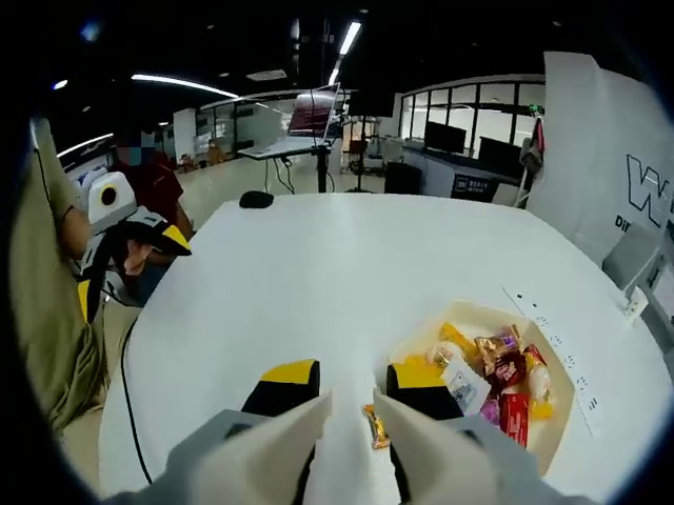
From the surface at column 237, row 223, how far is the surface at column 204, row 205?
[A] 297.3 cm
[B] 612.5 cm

[A] 297.3 cm

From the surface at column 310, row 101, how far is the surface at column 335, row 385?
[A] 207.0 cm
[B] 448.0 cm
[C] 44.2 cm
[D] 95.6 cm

[D] 95.6 cm

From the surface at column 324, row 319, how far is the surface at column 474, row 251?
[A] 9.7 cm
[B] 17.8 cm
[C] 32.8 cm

[C] 32.8 cm

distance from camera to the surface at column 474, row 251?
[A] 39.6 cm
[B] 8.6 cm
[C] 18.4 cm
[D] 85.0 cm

[A] 39.6 cm

